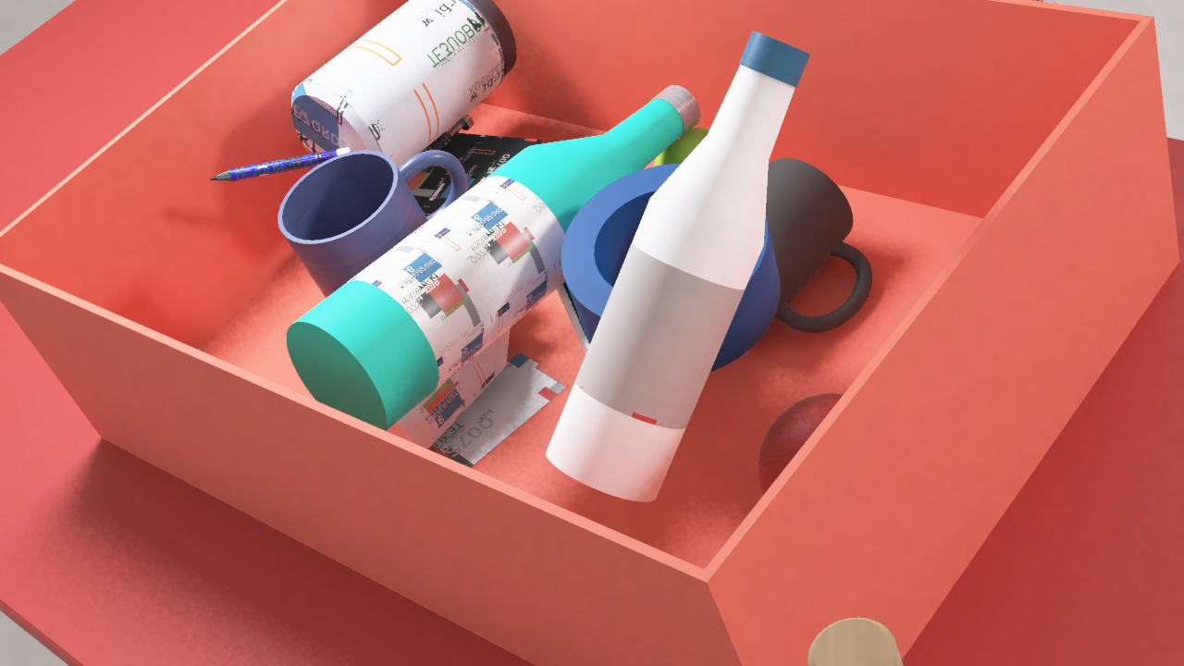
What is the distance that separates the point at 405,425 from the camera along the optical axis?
99.0cm

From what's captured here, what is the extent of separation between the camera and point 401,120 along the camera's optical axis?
1.116 m

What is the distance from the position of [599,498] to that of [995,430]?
0.240 m

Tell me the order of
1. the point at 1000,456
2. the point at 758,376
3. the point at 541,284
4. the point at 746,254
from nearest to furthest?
the point at 746,254 < the point at 1000,456 < the point at 541,284 < the point at 758,376

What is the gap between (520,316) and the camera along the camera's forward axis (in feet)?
3.051

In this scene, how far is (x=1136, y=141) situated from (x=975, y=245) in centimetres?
16.2

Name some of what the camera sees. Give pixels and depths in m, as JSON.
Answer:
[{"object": "mug", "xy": [351, 203], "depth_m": 1.060}, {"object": "bolt", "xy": [450, 135], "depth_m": 1.200}]

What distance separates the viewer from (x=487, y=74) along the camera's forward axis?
1.166 m

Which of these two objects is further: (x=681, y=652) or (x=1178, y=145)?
(x=1178, y=145)

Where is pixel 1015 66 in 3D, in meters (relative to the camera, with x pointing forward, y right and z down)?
(0.924, 0.237, -0.150)

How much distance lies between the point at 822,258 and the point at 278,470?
0.351m

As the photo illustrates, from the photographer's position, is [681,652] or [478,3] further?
[478,3]

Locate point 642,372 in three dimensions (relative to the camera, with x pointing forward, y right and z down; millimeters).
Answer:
(790, 24, 19)

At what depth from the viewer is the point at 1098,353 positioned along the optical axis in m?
0.901

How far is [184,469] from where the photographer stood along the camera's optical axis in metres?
1.068

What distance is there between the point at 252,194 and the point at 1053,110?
570 mm

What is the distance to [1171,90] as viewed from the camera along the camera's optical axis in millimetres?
2543

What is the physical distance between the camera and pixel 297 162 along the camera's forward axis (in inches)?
43.72
